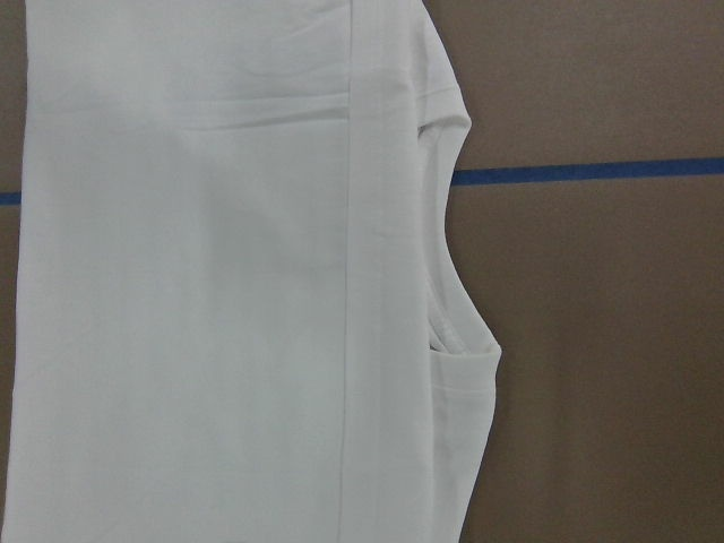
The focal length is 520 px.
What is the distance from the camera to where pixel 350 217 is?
13.40 inches

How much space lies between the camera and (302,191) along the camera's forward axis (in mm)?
350

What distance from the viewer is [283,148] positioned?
0.358 m

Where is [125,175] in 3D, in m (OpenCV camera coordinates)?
(-0.172, -0.068, 0.378)

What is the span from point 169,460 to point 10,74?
33.5 cm

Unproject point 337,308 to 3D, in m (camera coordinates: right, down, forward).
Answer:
(-0.016, 0.025, 0.335)

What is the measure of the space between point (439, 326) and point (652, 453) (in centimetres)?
13.5

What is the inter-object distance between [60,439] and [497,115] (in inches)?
14.44

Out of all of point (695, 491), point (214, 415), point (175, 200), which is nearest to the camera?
point (695, 491)

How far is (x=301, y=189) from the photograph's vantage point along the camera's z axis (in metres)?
0.350

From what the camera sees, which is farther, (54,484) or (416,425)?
(54,484)

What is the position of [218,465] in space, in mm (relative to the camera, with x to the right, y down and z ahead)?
(-93, 125, 335)

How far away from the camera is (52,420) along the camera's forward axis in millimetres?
364

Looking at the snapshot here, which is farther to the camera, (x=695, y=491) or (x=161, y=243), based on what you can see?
(x=161, y=243)

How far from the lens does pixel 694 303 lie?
0.295m

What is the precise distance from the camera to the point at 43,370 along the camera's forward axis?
0.371m

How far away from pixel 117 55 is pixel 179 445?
11.46 inches

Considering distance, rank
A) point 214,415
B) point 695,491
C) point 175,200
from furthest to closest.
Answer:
point 175,200, point 214,415, point 695,491

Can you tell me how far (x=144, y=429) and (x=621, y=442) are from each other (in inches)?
11.68

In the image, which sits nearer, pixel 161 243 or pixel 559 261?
pixel 559 261

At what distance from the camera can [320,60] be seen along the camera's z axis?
36.3cm

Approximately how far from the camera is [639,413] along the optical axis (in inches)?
11.52

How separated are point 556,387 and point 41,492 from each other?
13.72 inches
